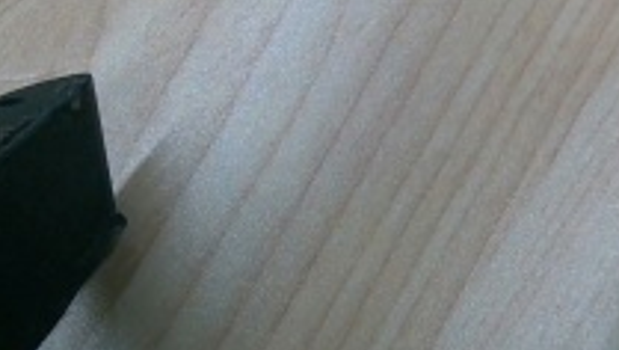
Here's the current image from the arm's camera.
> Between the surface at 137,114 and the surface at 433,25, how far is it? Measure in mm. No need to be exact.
50
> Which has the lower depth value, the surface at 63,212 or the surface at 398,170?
surface at 63,212
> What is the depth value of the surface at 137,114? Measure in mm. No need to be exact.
105
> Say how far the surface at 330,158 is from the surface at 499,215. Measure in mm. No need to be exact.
27
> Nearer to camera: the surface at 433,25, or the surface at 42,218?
surface at 42,218
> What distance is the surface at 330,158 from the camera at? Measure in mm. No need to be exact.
100
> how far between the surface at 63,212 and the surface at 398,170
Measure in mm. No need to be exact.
47
